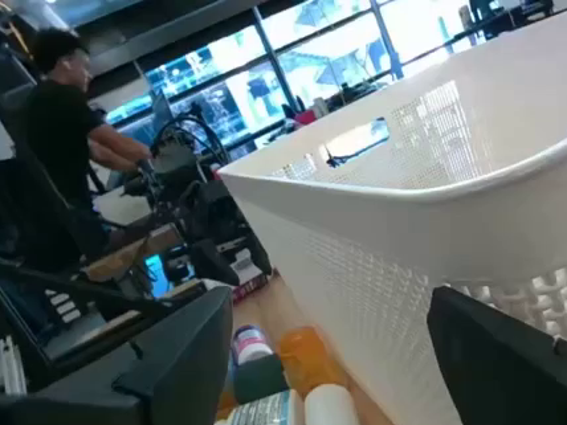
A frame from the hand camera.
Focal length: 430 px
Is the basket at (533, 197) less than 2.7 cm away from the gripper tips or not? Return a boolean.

False

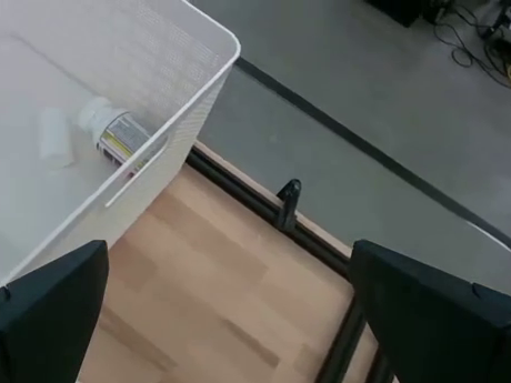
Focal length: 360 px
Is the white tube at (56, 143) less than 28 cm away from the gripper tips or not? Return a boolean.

False

